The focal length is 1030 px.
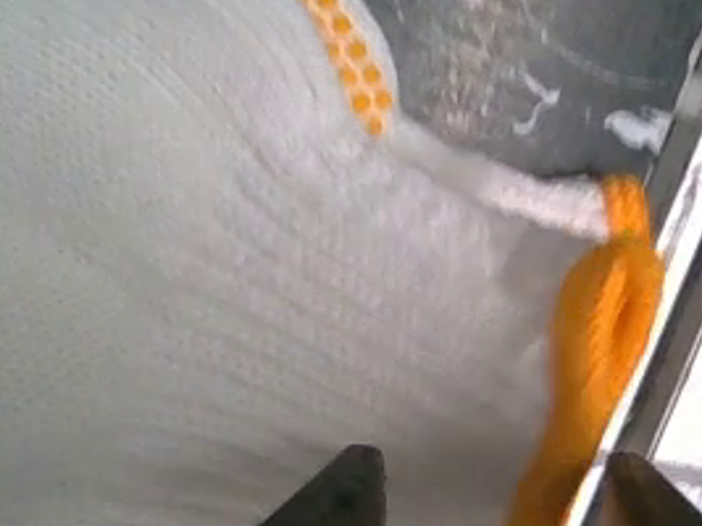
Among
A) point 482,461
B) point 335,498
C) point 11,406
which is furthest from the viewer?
point 482,461

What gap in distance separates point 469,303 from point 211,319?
0.141 feet

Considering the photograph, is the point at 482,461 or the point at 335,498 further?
the point at 482,461

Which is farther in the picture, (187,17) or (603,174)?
(603,174)

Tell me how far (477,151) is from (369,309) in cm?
3.4

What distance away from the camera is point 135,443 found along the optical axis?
164 millimetres

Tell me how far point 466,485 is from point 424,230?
46mm

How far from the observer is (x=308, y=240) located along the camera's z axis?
0.166 m

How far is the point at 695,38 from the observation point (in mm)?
187

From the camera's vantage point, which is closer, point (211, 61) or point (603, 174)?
point (211, 61)

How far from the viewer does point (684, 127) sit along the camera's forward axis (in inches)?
7.49

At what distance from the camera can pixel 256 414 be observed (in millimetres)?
171

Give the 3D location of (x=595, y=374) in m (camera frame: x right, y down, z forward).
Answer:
(0.039, 0.018, 0.159)

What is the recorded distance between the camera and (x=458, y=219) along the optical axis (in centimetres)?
17.5

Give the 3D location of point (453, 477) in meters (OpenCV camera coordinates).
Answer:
(0.018, 0.038, 0.180)

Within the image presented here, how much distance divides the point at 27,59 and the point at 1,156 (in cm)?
1.4

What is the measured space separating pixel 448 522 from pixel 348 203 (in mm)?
60

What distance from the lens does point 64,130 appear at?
15.6cm

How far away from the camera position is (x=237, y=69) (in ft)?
0.527

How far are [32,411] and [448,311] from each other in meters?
0.067

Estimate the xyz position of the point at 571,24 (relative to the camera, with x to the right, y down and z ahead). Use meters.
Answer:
(0.039, -0.042, 0.180)

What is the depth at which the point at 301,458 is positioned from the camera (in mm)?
173

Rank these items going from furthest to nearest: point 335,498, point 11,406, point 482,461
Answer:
point 482,461, point 11,406, point 335,498
